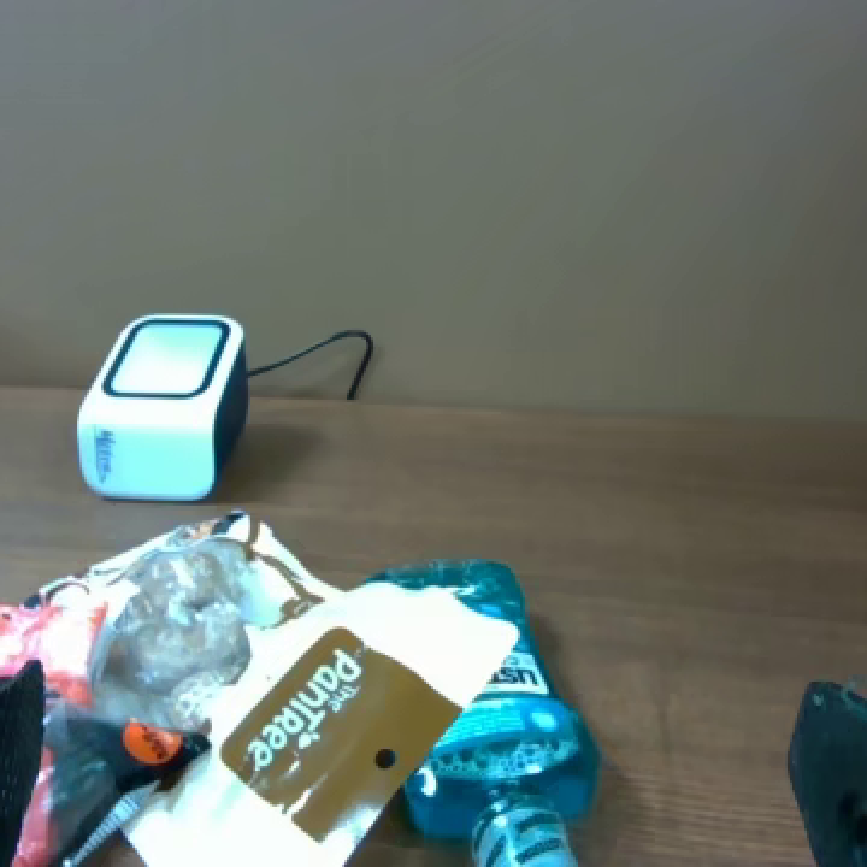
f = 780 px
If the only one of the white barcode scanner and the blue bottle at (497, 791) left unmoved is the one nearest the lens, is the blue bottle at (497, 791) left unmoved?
yes
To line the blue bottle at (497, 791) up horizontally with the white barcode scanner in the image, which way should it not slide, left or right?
right
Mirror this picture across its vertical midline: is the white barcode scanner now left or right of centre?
right
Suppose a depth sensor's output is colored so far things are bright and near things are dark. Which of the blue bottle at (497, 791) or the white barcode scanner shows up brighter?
the white barcode scanner
